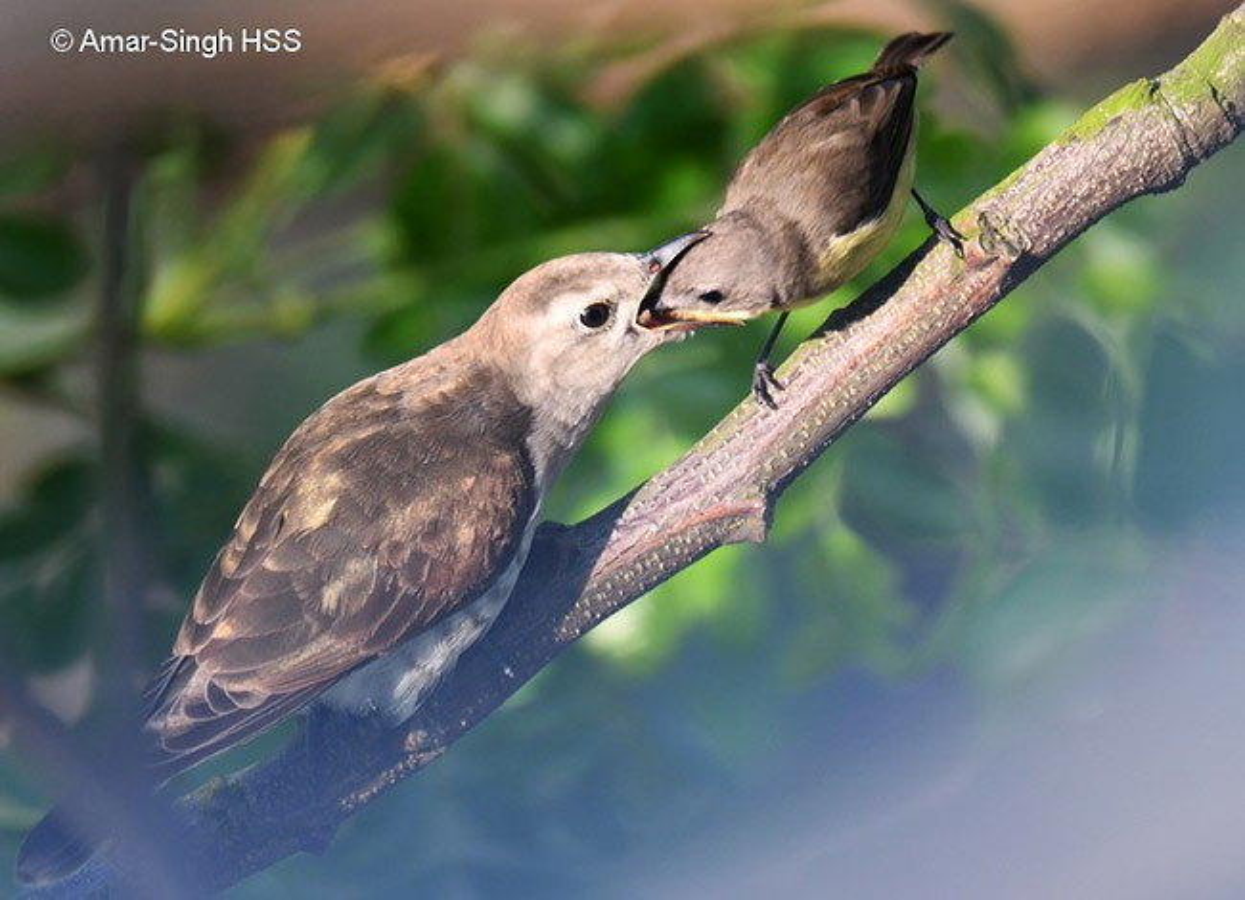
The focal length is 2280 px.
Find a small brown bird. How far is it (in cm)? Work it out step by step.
Position in the image: (391, 525)
Opposite edges: (41, 881), (679, 238)
Apparent size = sqrt((679 - 41)^2 + (881 - 238)^2) = 906 px
Actual size ≈ 16.5 cm
Distance from the camera = focal length * actual size / apparent size = 2280 * 16.5 / 906 = 41.5 cm
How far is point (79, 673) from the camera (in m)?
0.452
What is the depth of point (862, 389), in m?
0.405
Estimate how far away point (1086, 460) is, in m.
0.508
